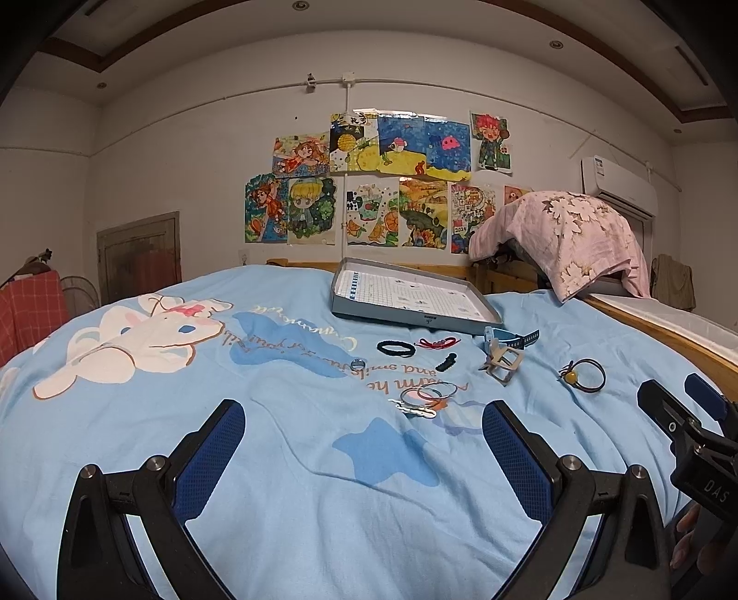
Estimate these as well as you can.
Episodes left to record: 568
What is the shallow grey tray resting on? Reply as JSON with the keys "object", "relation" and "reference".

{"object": "grey tray", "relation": "on", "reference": "blue bedding"}

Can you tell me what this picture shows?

A gripper is held over a bed with light blue cartoon bedding, where a shallow tray and several small accessories lie in front of a wall of colourful children's drawings.

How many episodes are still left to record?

There are 568 episodes left to record.

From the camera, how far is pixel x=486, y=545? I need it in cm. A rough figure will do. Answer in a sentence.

From the lens, pixel x=486, y=545 is about 13 cm away.

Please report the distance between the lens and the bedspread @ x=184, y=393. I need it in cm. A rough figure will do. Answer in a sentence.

Measured from the camera, the bedspread @ x=184, y=393 is 23 cm away.

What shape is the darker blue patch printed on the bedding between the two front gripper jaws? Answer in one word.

Star

